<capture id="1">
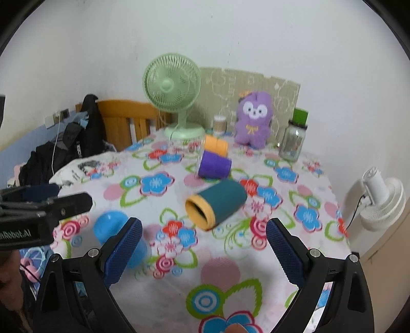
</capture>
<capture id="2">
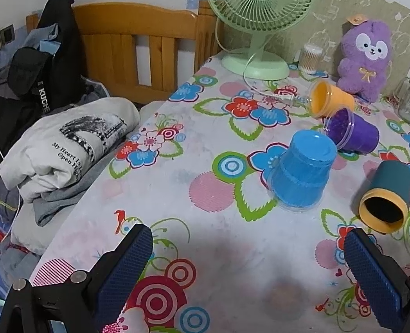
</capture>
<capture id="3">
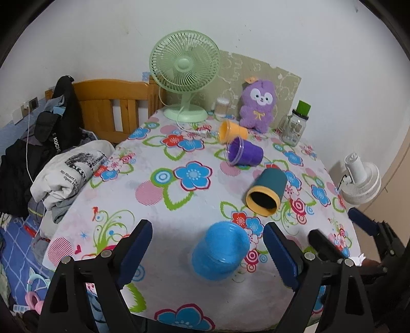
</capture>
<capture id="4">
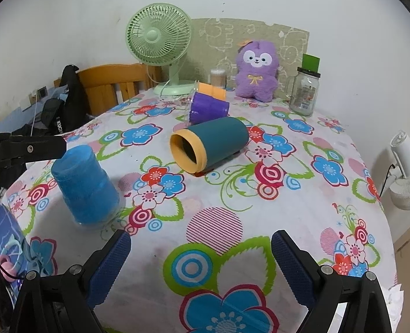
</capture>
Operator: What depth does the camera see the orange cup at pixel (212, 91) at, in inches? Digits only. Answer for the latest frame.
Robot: 16
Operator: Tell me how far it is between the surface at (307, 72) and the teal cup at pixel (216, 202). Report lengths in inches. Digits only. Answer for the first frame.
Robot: 24
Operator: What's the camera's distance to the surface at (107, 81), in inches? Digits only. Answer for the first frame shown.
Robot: 29
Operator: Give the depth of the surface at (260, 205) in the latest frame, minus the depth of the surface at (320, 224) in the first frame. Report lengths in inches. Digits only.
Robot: -3
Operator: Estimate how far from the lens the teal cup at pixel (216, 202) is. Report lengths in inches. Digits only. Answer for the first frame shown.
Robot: 10
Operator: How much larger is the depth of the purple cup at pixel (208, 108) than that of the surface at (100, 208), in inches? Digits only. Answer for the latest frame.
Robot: 7
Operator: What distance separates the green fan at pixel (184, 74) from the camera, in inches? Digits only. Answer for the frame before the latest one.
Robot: 15
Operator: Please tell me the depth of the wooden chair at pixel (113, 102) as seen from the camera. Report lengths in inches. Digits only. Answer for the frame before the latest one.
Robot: 25
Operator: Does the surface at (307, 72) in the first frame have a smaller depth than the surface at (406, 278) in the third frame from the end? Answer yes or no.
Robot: no
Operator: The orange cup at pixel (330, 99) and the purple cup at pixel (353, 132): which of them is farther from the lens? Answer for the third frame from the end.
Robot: orange cup
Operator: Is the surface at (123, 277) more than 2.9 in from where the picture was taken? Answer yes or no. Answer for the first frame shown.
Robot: yes
